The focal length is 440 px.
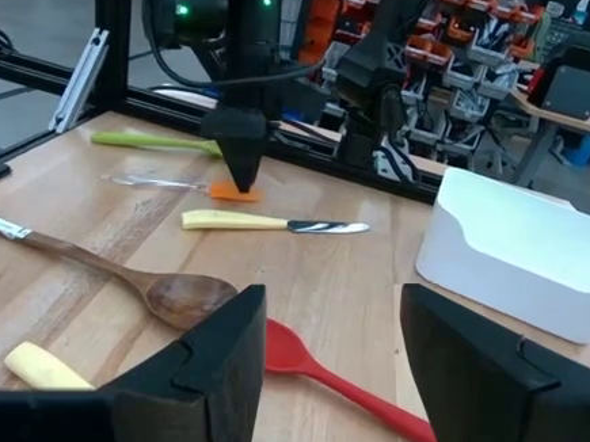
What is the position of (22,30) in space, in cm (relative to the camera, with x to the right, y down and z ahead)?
(-207.9, -145.3, 331.6)

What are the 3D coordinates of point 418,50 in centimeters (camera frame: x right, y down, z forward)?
(56.3, -77.7, 201.2)

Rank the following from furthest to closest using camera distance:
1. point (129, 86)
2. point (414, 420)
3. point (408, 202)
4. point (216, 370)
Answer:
point (129, 86) → point (408, 202) → point (414, 420) → point (216, 370)

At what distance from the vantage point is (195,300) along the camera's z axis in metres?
0.325

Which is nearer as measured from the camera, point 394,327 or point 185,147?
point 394,327

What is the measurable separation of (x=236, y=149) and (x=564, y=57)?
6.399ft

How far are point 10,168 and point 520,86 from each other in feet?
7.427

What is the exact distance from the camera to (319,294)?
0.393 meters

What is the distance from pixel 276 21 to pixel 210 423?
1.387 feet

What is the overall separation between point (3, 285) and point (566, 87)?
2.188 metres

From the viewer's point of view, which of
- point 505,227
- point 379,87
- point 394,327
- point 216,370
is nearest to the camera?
point 216,370

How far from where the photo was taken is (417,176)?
617mm

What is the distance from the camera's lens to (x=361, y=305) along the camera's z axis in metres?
0.394

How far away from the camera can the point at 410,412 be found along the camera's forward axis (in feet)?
1.006

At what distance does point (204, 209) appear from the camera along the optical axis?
467mm

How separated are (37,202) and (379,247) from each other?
347 mm

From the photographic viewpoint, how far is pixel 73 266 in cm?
35.0

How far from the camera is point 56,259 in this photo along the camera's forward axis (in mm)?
351

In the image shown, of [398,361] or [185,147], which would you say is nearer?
[398,361]

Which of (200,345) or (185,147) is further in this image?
(185,147)

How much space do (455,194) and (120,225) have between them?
0.354 m

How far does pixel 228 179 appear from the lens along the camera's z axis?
21.03 inches

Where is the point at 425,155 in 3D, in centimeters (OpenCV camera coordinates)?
(66.3, -33.5, 224.7)
